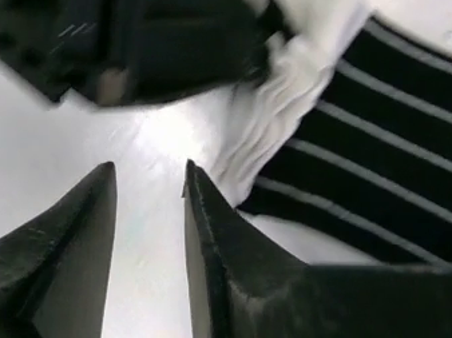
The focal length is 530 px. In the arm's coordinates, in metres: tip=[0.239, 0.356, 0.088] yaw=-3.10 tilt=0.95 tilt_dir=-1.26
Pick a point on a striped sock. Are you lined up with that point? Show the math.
Striped sock: pixel (425, 159)
Spot straight below the gripper: (218, 161)
Gap right in the image ≈ 0.078 m
Gap up in the image ≈ 0.003 m
Image right, in the arm's axes = (cos(yaw), sin(yaw)) = (cos(-3.10), sin(-3.10)) = (-0.999, -0.042)
Image up, in the arm's axes = (-sin(yaw), cos(yaw)) = (0.042, -0.999)
Move = gap right × image right + gap up × image up = 0.078 × (-0.999, -0.042) + 0.003 × (0.042, -0.999) = (-0.078, -0.006) m
Goal = tip + move = (0.239, 0.356) + (-0.078, -0.006) = (0.161, 0.350) m
Length of the move = √((-0.078)² + (-0.006)²) = 0.078 m
Lined up (within 0.02 m)? 0.078 ≥ 0.02, so no
